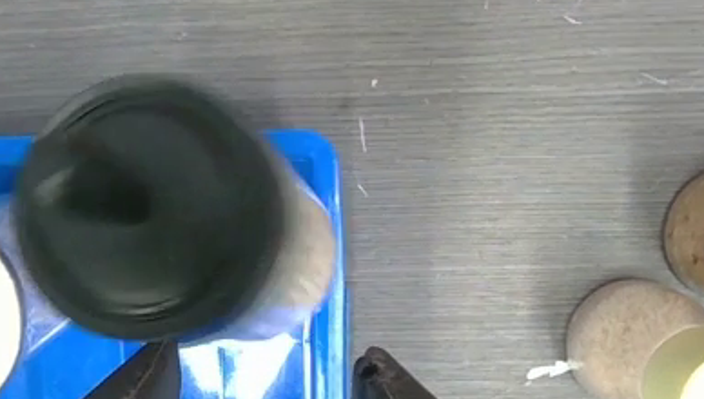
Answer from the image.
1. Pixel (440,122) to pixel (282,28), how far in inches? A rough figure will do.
Roughly 3 inches
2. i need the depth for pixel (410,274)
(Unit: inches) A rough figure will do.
Roughly 15 inches
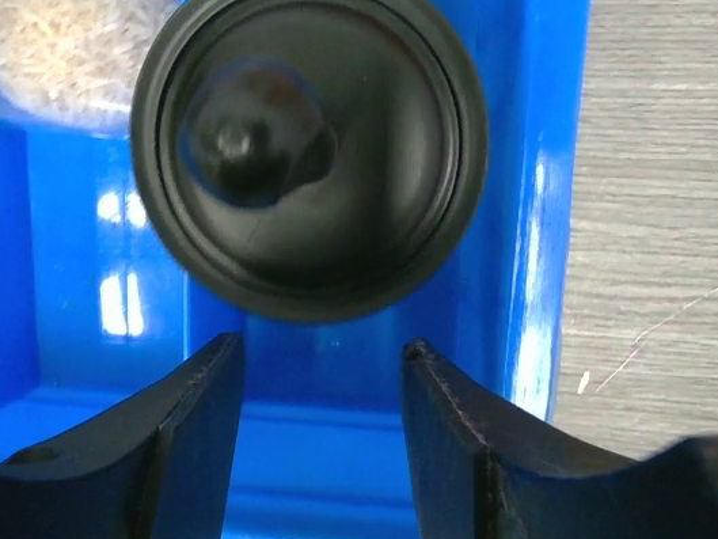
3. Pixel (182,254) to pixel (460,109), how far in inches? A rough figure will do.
Roughly 2 inches
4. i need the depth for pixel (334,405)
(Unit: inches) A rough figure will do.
Roughly 9 inches
